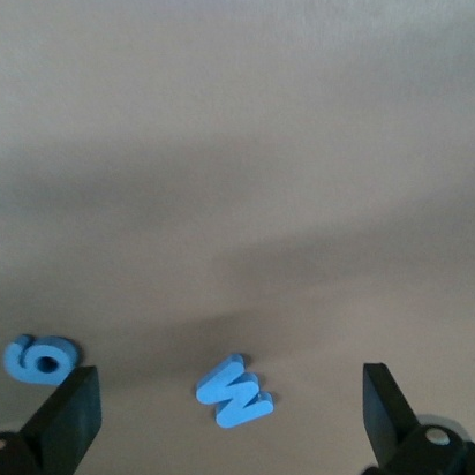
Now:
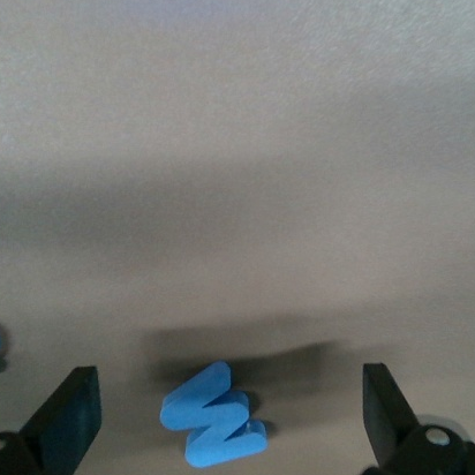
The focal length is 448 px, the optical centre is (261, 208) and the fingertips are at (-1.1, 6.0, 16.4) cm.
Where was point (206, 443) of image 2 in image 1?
[231, 411]
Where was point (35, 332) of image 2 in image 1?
[100, 344]
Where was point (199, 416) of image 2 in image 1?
[223, 392]
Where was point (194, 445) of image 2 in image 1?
[222, 413]
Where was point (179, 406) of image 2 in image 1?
[208, 387]
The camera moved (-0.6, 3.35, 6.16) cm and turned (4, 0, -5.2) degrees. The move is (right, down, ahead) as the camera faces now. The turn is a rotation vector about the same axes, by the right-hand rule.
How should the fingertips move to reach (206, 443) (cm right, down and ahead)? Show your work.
In image 1: (231, 411)
Lens distortion: small
Without the rotation = (231, 411) rotated by (-4, 0, 5.2) degrees = (210, 446)
Disparity in x = 210 - 206 = 4 px, too small to triangulate
Depth by eye ≈ 17.0 cm
Right of the camera = (x - centre x) · depth / focal length = (206 - 261) · 17.0 / 448 = -2.1 cm
Down from the camera = (y - centre y) · depth / focal length = (443 - 208) · 17.0 / 448 = 8.9 cm
From the fingertips = (right, down, depth) - fingertips = (-2.1, 8.9, 17.0) - (-1.1, 6.0, 16.4) = (-1.0, 2.9, 0.6) cm
If I closed now, would that point be between the fingertips? no
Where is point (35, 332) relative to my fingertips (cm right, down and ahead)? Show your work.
In image 1: (100, 344)
Lens distortion: small
Without the rotation = (100, 344) rotated by (-4, 0, 5.2) degrees = (83, 363)
Disparity in x = 83 - 35 = 48 px
Pixels from centre = 83 - 261 = -178 px
Depth = (focal length · move right - pixels from centre · move ahead) / disparity = (448 · (-0.6) - (-178) · 6.16) / 48 = (-268.8 - (-1096.48)) / 48 = 827.68 / 48 = 17.2 cm
Right of the camera ≈ -8.8 cm
Down from the camera ≈ 4.9 cm
From the fingertips = (right, down, depth) - fingertips = (-8.8, 4.9, 17.2) - (-1.1, 6.0, 16.4) = (-7.7, -1.1, 0.8) cm
If I closed now, would that point be between the fingertips? no
